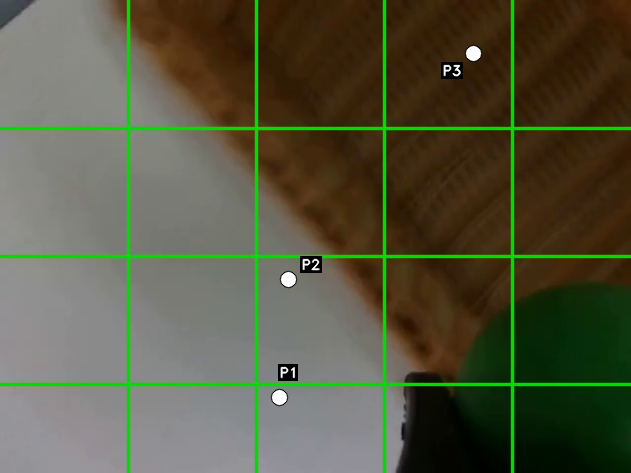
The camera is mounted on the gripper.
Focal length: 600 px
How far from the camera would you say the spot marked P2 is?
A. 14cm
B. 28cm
B. 28cm
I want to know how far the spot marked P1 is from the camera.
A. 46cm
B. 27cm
B. 27cm
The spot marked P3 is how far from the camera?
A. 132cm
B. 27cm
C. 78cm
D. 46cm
B. 27cm
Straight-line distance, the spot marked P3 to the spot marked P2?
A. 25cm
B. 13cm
B. 13cm
